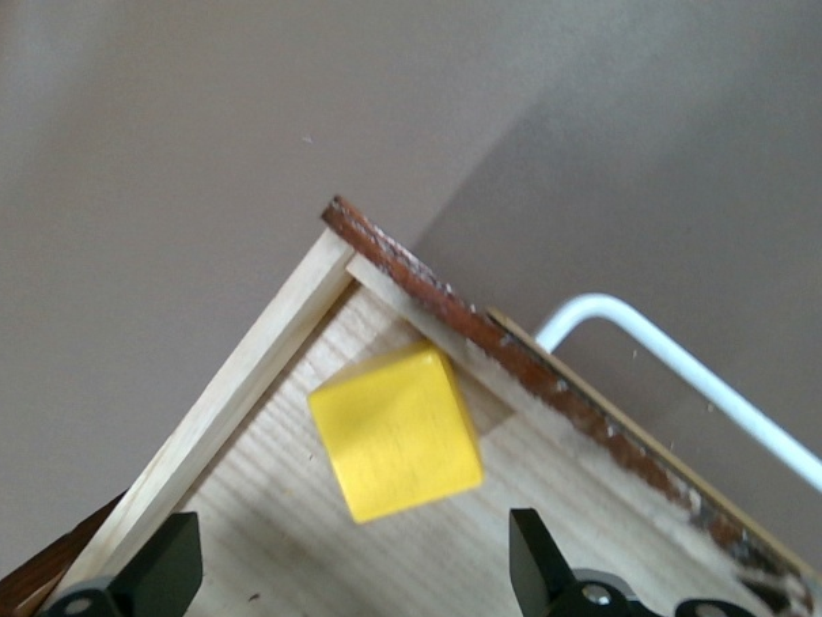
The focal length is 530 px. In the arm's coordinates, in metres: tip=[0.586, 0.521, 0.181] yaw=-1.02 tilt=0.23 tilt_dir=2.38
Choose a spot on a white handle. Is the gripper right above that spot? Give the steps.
White handle: pixel (686, 368)
Going straight down, the gripper lands at: (370, 491)
Gap right in the picture ≈ 0.106 m
Gap up in the picture ≈ 0.041 m
Picture right, in the arm's axes = (cos(yaw), sin(yaw)) = (cos(-1.02), sin(-1.02)) = (0.523, -0.852)
Picture up, in the arm's axes = (-sin(yaw), cos(yaw)) = (0.852, 0.523)
Move = gap right × picture right + gap up × picture up = 0.106 × (0.523, -0.852) + 0.041 × (0.852, 0.523) = (0.090, -0.069) m
Target = tip + move = (0.586, 0.521) + (0.090, -0.069) = (0.676, 0.452) m
Distance to move = √(0.090² + (-0.069)²) = 0.113 m
Lined up (within 0.02 m)? 0.113 ≥ 0.02, so no
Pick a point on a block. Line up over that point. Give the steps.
Block: pixel (394, 432)
Going straight down, the gripper lands at: (370, 491)
Gap right in the picture ≈ 0.009 m
Gap up in the picture ≈ 0.022 m
Picture right, in the arm's axes = (cos(yaw), sin(yaw)) = (cos(-1.02), sin(-1.02)) = (0.523, -0.852)
Picture up, in the arm's axes = (-sin(yaw), cos(yaw)) = (0.852, 0.523)
Move = gap right × picture right + gap up × picture up = 0.009 × (0.523, -0.852) + 0.022 × (0.852, 0.523) = (0.023, 0.004) m
Target = tip + move = (0.586, 0.521) + (0.023, 0.004) = (0.609, 0.525) m
Distance to move = √(0.023² + 0.004²) = 0.023 m
Lined up before moving (within 0.02 m)? 0.023 ≥ 0.02, so no
